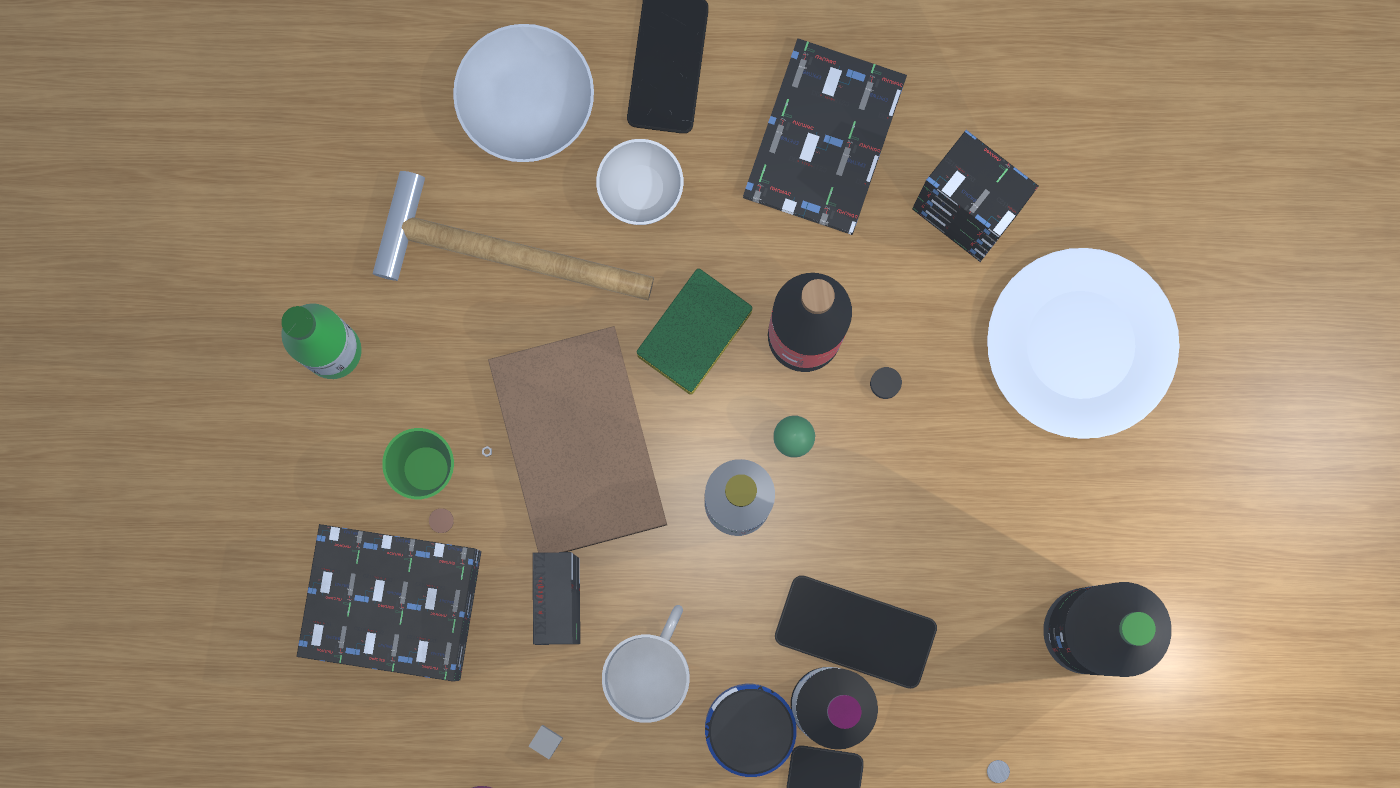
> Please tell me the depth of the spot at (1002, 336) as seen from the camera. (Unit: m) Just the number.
2.61
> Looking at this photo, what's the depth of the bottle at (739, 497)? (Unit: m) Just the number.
2.40
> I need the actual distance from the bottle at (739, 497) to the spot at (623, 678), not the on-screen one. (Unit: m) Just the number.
0.29
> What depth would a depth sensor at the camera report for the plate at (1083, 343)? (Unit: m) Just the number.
2.62
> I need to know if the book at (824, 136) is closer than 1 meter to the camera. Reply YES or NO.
NO
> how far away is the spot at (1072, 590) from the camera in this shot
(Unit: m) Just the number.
2.58
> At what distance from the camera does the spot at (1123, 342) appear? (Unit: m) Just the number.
2.62
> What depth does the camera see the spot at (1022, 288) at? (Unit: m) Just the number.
2.62
